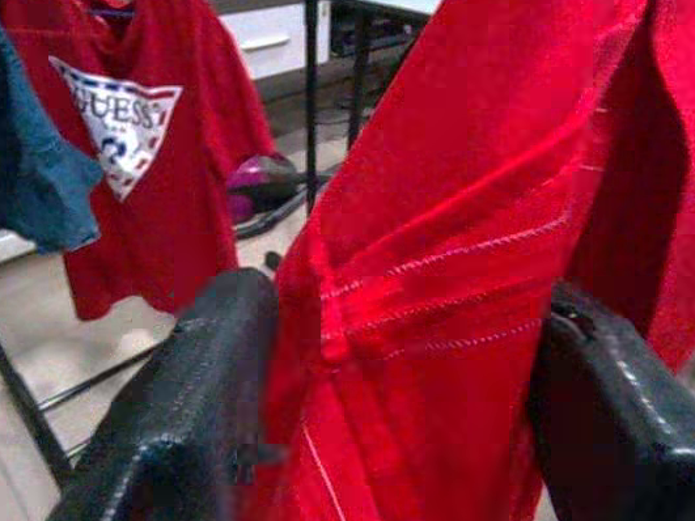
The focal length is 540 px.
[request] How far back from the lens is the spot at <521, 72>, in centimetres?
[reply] About 7.3 centimetres from the camera.
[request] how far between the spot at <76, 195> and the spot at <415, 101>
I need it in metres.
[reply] Looks like 0.675 metres.
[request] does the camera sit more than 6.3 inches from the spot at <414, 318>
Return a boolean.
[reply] false
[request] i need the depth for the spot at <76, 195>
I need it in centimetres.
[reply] The depth is 66.1 centimetres.
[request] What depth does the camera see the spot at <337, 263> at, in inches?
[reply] It's 3.6 inches away.
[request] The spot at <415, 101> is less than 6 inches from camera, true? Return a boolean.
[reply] true
